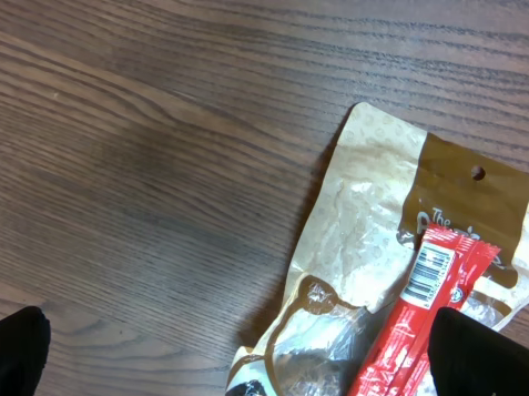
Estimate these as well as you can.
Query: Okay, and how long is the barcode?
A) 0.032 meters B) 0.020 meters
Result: A)
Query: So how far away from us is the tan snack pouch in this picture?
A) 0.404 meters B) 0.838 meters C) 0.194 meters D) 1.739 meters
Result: C)
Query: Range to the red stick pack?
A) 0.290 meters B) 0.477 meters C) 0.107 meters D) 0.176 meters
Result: D)
